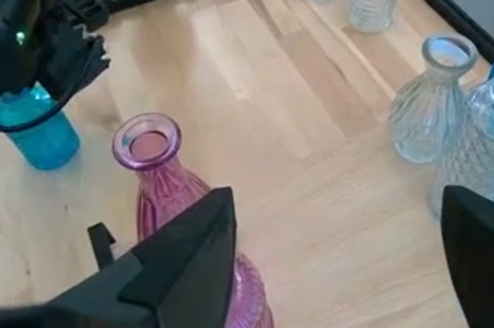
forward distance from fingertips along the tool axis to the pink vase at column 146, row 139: 5.4 in.
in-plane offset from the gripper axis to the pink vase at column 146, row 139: Left by 3.5 in, then down by 1.5 in.
